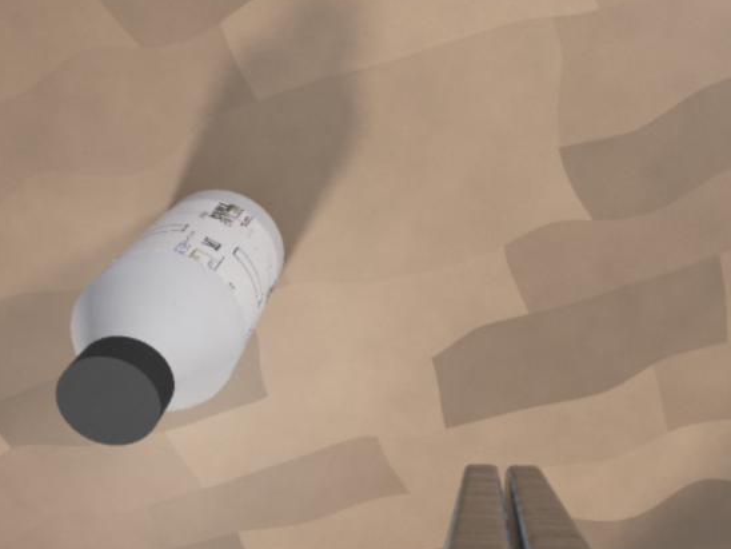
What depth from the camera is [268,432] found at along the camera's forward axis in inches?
14.81

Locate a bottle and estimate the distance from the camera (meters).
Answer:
[168,317], 0.238 meters

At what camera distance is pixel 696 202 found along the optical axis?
12.41 inches

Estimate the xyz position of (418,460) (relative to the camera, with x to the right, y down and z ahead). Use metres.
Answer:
(0.027, 0.095, 0.376)

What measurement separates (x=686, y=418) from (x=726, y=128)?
0.14 metres

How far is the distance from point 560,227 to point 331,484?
0.18 m

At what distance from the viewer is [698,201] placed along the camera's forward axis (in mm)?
315

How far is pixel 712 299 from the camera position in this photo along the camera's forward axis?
0.33 m

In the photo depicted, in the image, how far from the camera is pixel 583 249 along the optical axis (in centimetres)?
32.7

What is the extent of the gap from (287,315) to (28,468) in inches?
6.40

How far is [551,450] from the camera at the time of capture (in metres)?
0.37

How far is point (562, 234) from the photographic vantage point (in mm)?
326

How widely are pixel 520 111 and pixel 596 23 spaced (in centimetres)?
4.5

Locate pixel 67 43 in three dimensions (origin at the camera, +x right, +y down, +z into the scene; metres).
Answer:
(-0.120, -0.093, 0.313)

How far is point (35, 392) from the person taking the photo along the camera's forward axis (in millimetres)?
377
